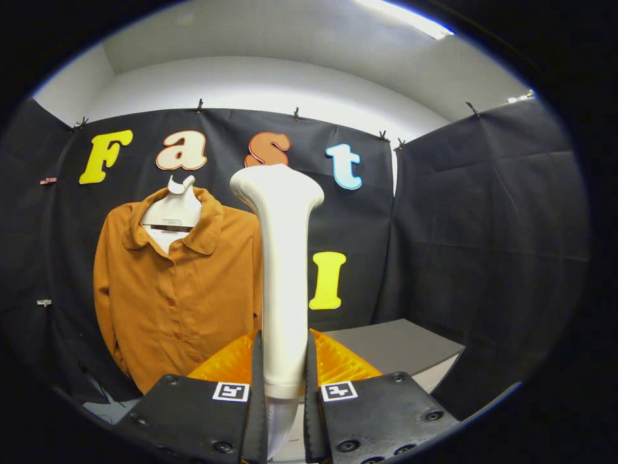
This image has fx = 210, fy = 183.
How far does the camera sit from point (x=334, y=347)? That's 106 millimeters.
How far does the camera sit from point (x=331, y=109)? That's 1076 millimeters.
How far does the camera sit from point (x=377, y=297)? That's 1034 millimeters.
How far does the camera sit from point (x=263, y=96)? That's 922 millimeters.
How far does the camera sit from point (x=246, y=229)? That's 434 millimeters.
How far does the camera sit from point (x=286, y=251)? That's 129 millimeters.
